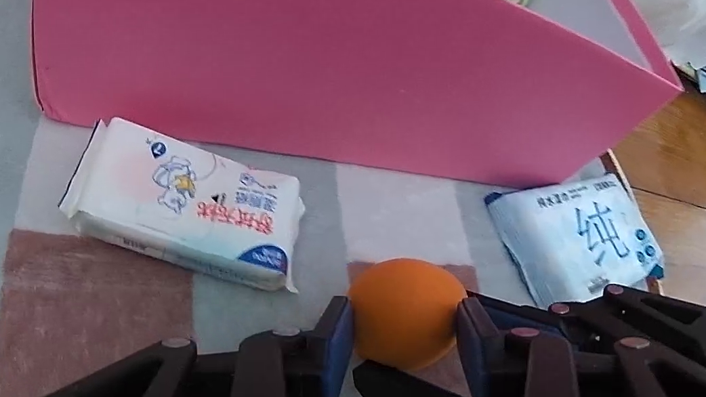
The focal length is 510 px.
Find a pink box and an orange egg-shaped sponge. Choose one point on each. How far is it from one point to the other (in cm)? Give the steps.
Pink box: pixel (194, 14), depth ≈ 14.2 cm
Orange egg-shaped sponge: pixel (405, 301), depth ≈ 14.5 cm
Difference across the image ≈ 10.9 cm
Depth difference = 14.5 − 14.2 = 0.3 cm
Straight-line distance = √(difference across the image² + depth difference²) = √(10.9² + 0.3²) = 10.9 cm
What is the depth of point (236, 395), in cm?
7.6
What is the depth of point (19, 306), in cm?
13.0
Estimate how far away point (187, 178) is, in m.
0.167
